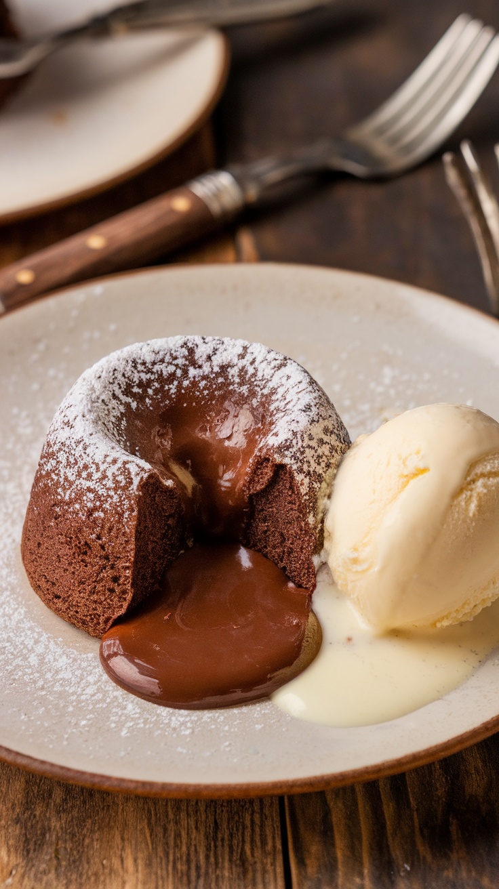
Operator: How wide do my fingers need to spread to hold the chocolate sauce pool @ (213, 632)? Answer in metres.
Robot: Around 0.045 metres across.
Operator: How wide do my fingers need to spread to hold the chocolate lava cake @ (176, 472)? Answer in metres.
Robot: Around 0.076 metres across.
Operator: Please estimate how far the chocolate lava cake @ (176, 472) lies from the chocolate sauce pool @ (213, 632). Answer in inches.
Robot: It's about 1.6 inches.
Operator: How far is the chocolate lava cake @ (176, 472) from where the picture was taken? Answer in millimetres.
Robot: Somewhere near 309 millimetres.
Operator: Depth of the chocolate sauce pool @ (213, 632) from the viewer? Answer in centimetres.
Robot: Roughly 28.6 centimetres.
